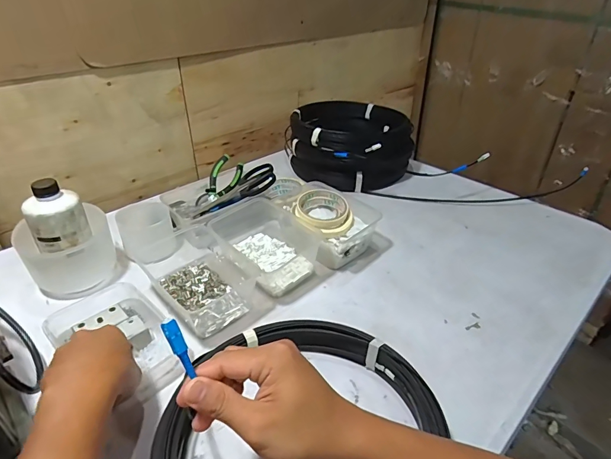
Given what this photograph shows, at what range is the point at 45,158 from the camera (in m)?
0.78

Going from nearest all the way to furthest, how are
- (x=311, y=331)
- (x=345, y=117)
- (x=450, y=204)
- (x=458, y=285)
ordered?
(x=311, y=331), (x=458, y=285), (x=450, y=204), (x=345, y=117)

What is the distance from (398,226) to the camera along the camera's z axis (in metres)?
0.74

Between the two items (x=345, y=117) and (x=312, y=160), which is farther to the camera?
(x=345, y=117)

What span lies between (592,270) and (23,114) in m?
1.02

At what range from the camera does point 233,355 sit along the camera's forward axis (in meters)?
0.29

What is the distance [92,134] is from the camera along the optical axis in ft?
2.67

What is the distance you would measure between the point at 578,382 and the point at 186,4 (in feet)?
5.00

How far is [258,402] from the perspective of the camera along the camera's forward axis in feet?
0.91

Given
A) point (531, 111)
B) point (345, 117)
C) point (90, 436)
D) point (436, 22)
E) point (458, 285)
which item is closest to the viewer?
point (90, 436)

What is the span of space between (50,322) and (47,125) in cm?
44.1

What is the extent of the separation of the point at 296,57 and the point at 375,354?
0.90m

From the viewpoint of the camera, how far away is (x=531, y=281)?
0.61m

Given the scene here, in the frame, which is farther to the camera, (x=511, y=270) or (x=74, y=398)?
(x=511, y=270)

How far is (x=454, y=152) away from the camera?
149.3 centimetres

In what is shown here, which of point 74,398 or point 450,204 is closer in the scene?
point 74,398

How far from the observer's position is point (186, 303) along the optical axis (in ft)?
1.85

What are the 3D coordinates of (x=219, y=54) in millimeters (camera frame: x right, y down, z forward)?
(-206, -419, 931)

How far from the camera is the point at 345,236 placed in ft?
2.08

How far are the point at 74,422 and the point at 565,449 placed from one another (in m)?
1.27

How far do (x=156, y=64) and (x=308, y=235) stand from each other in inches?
20.75

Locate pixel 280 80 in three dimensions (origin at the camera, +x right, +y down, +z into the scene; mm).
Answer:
(-71, -417, 1089)

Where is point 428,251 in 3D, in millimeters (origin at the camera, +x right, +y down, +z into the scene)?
(212, 38, 668)
